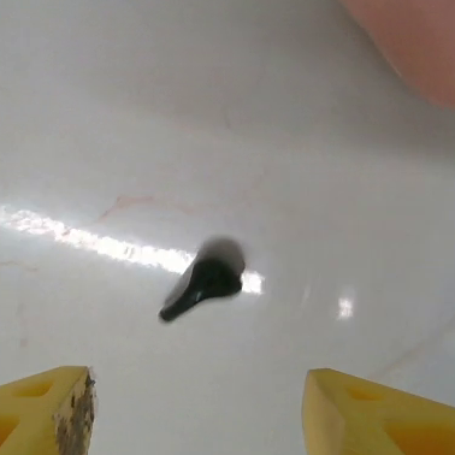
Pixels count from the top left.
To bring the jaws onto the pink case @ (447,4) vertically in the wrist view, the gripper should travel 69 millimeters up.
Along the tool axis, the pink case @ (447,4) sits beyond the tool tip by 40 millimeters.
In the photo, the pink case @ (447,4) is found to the right of the gripper.
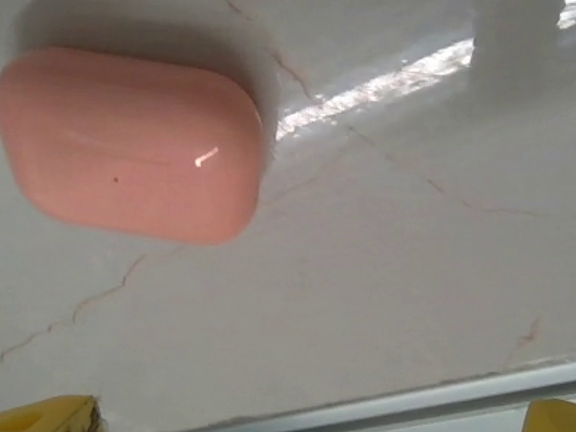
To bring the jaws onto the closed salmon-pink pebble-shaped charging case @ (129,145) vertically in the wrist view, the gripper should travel 32 millimeters up.
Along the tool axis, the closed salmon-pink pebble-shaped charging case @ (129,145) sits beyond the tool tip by 46 millimeters.
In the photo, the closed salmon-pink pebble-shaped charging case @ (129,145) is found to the left of the gripper.
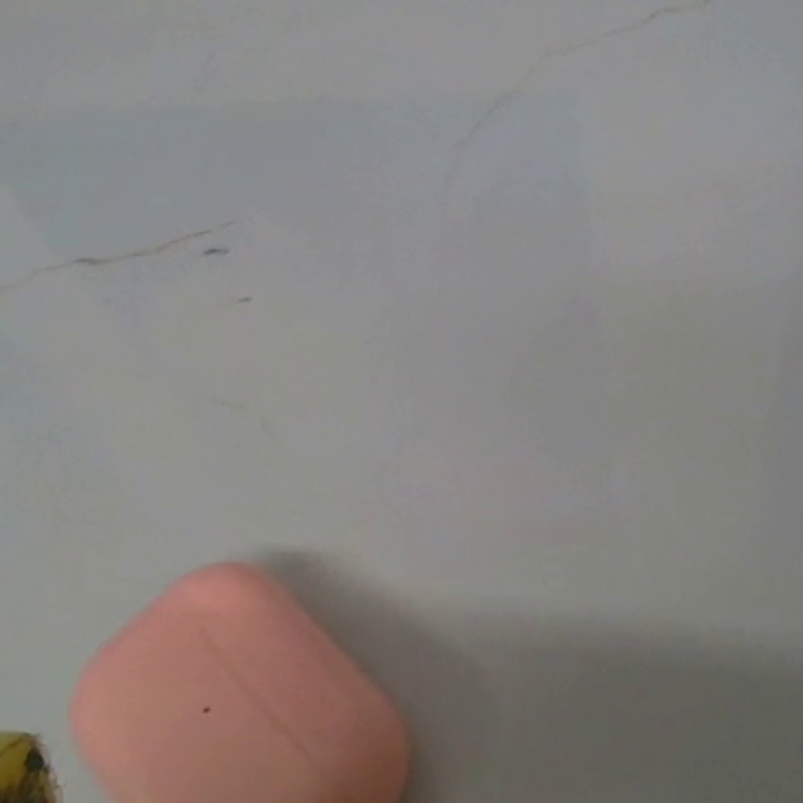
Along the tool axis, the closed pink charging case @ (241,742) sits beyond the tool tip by 33 millimeters.
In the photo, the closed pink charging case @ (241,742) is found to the left of the gripper.
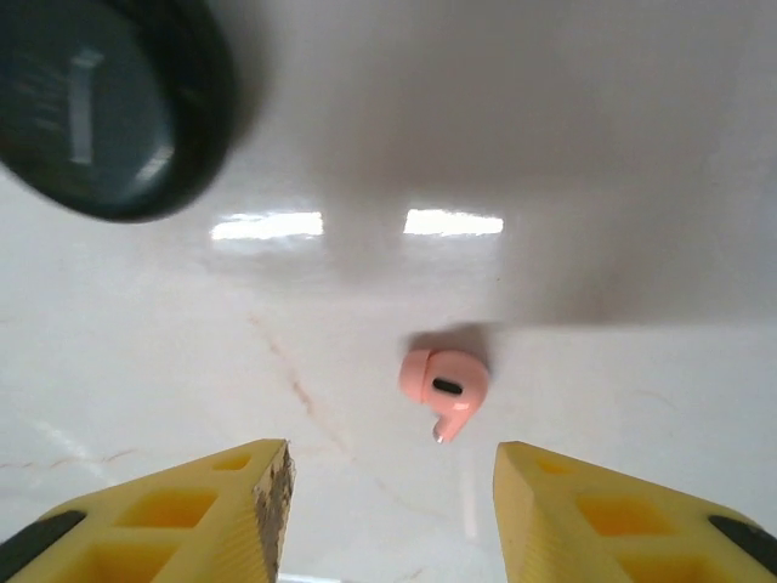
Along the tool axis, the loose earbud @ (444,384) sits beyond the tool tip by 19 millimeters.
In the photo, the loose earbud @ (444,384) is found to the right of the gripper.
